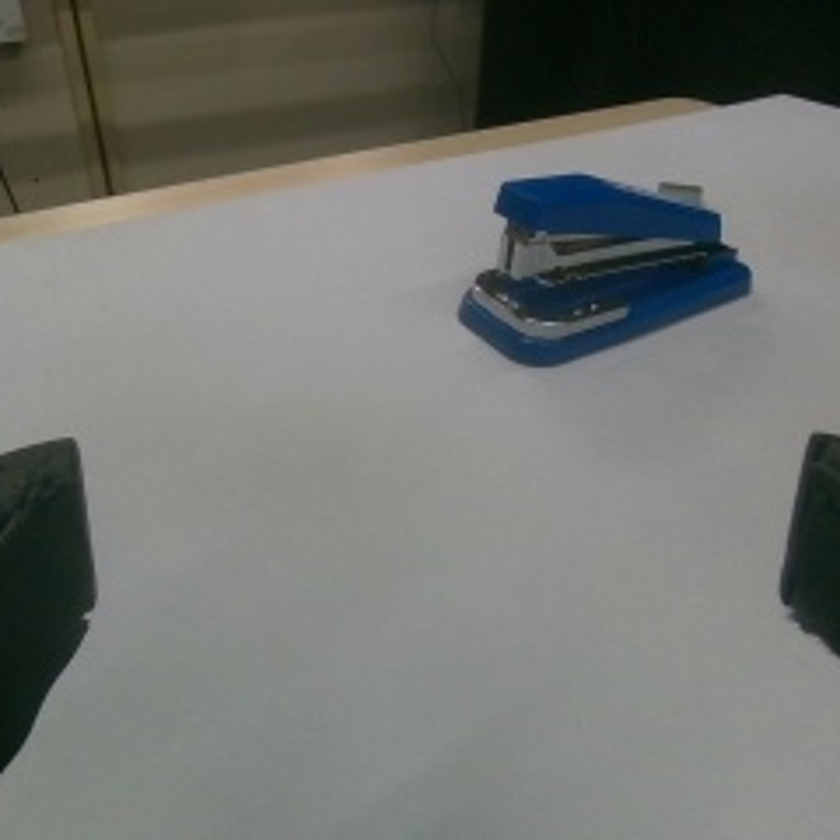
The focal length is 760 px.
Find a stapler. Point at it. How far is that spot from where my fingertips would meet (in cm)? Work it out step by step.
Where the fingertips would meet: at (425, 470), depth ~ 11.4 cm
Stapler: at (603, 267), depth ~ 30.7 cm
Forward = object depth - fingertip depth = 30.7 - 11.4 = 19.3 cm
Right of the fingertips ~ 8.9 cm
Down from the fingertips ~ -6.9 cm
Straight-line distance = sqrt(forward**2 + right**2 + down**2) = sqrt(19.3**2 + 8.9**2 + (-6.9)**2) = 22.3 cm
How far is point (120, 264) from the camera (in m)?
0.364
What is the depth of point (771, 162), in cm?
48.8
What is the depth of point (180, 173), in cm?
154.0
